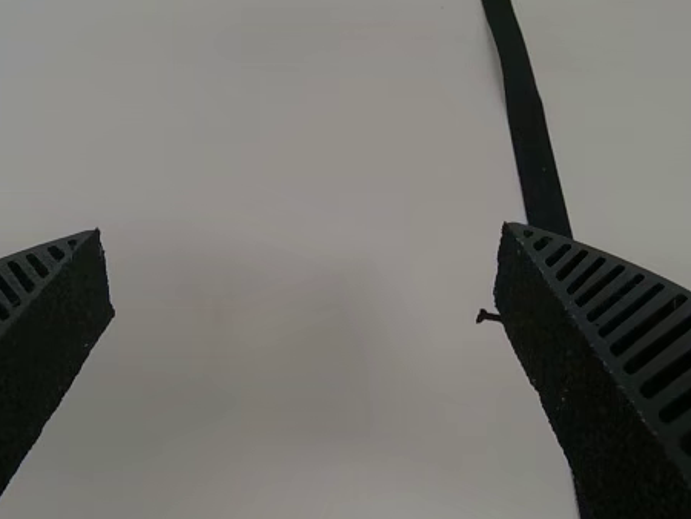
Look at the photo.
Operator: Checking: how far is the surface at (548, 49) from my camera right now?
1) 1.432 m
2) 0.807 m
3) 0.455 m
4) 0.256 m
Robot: 3
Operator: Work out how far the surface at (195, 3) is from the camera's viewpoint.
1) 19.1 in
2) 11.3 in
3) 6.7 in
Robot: 1
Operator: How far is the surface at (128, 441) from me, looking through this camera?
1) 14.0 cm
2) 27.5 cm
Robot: 2
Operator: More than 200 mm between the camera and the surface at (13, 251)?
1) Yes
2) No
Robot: 1
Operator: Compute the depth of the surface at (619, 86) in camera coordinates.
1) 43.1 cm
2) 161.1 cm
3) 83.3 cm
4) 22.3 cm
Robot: 1
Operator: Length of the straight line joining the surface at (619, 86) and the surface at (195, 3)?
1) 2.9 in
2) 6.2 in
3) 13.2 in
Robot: 3
